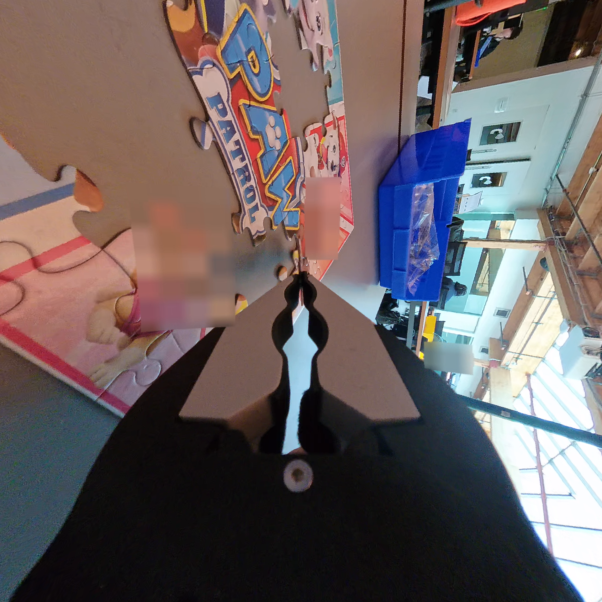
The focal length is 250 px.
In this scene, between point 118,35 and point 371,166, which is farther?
point 371,166

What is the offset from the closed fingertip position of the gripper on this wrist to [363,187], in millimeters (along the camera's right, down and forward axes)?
(75, -122, 152)

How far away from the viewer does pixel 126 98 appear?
8.2cm

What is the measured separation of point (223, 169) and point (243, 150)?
1.9 centimetres

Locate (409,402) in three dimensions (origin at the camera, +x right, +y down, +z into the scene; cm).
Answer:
(2.9, 2.7, 6.8)

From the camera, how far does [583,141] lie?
497.0cm

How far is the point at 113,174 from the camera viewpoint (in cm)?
8.2

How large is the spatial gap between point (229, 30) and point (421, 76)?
164.26 inches

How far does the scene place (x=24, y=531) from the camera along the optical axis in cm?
7.6

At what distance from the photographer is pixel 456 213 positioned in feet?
13.728

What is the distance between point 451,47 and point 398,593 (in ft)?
6.347

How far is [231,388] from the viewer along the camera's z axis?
0.071 metres

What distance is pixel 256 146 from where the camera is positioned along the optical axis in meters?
0.136

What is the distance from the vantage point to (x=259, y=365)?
0.257 ft

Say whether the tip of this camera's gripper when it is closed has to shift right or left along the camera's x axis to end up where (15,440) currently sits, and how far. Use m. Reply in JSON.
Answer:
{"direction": "left", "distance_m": 0.081}

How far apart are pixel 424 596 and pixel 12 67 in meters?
0.134

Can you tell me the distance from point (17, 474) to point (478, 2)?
1.743 metres

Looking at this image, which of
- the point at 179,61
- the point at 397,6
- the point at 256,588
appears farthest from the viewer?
the point at 397,6

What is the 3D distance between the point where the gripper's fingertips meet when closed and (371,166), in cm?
24.2

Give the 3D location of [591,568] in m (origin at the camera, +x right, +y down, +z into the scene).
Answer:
(4.717, 4.341, 4.101)

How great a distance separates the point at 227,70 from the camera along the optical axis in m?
0.112

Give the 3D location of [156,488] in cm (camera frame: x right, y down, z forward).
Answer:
(-2.7, 3.5, 4.7)

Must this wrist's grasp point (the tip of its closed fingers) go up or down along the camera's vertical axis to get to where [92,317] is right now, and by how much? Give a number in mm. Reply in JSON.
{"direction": "down", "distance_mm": 20}

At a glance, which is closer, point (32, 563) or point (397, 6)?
point (32, 563)

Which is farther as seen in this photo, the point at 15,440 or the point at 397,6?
the point at 397,6

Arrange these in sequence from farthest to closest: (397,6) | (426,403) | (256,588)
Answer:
(397,6) > (426,403) > (256,588)

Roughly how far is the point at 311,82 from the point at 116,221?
6.58 inches
